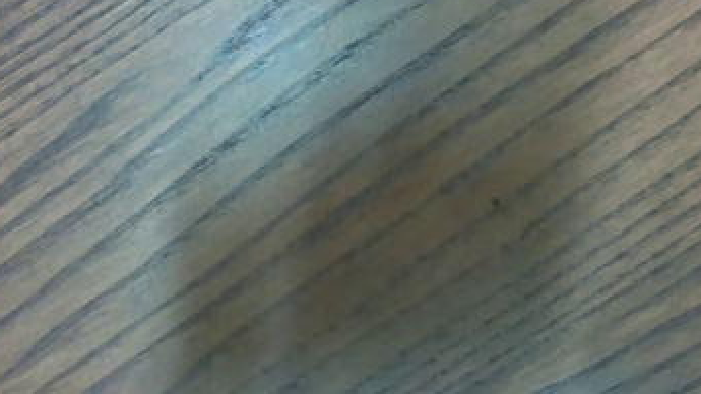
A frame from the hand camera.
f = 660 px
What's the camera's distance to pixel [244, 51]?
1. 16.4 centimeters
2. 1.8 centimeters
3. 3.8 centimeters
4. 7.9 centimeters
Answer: 1
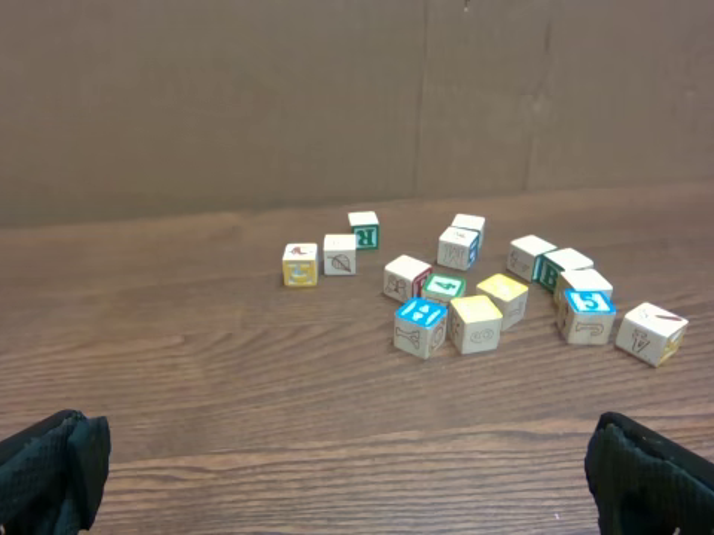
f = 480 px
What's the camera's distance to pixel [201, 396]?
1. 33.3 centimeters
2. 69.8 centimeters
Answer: 1
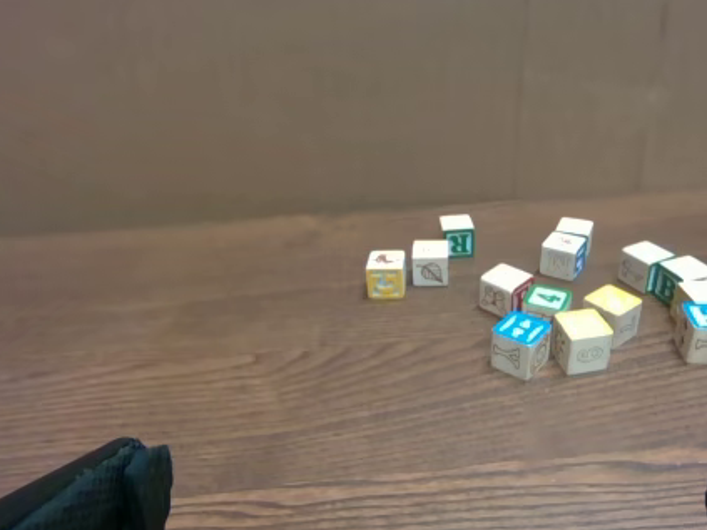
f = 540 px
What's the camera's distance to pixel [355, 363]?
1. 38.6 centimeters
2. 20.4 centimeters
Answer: 1
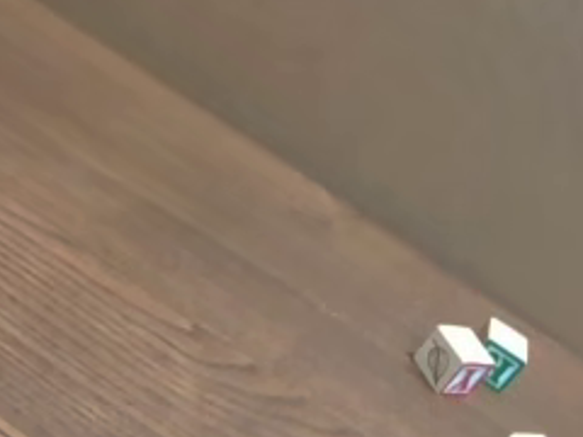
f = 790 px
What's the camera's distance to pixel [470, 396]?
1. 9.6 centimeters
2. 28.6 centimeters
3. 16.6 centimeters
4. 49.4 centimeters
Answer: 4
